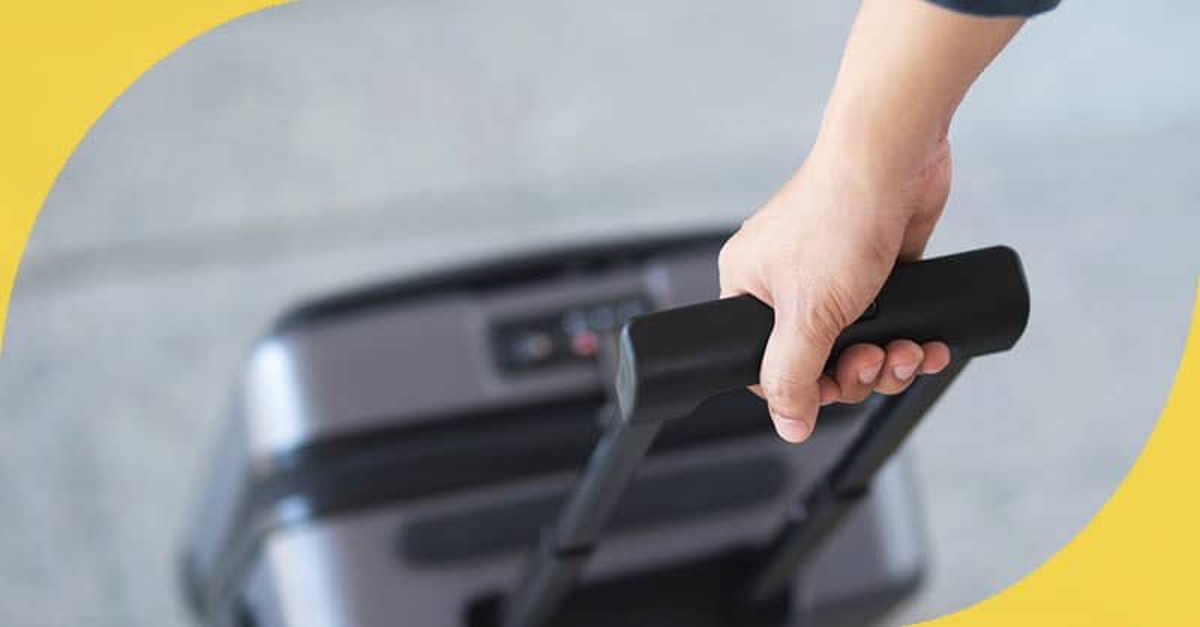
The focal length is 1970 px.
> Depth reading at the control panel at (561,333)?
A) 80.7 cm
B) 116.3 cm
B
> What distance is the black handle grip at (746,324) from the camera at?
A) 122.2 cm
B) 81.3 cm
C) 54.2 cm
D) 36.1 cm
B
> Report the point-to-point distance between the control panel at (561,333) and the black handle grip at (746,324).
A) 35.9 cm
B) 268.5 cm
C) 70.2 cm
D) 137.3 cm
A
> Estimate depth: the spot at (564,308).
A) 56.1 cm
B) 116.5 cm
B
